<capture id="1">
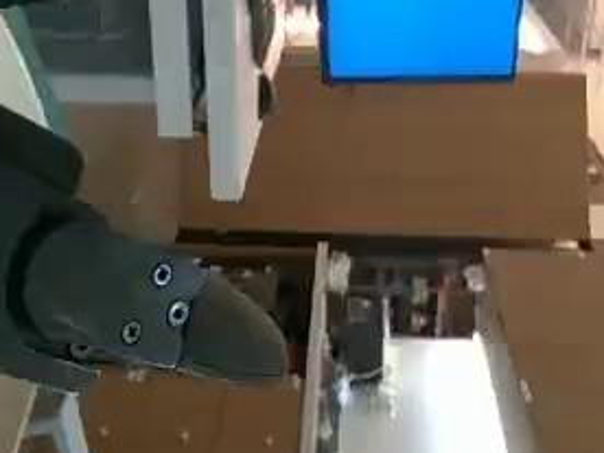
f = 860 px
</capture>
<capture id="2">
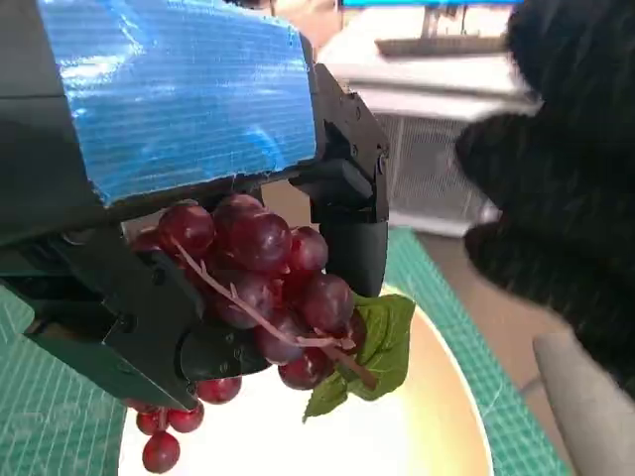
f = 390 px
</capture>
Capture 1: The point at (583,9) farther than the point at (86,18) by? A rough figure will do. Roughly 3.2 meters.
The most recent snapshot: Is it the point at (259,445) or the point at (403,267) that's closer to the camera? The point at (259,445).
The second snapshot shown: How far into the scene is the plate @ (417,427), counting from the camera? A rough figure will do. Roughly 0.3 meters.
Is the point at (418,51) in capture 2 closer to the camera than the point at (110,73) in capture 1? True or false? True.
